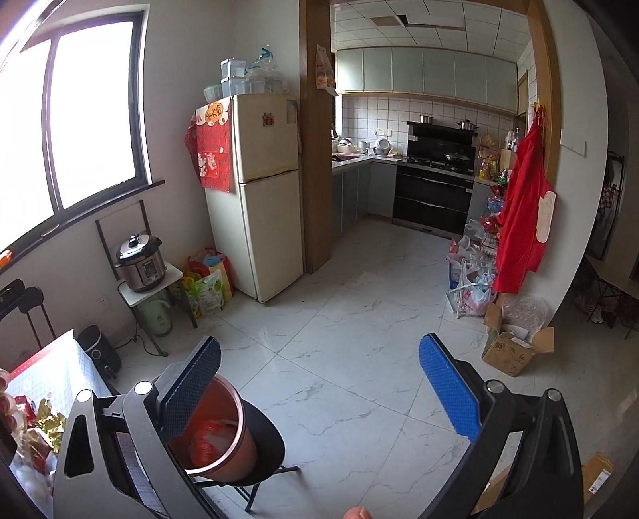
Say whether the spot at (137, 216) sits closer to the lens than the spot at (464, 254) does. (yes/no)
yes

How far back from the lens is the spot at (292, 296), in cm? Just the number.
179

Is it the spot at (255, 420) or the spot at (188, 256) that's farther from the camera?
spot at (188, 256)

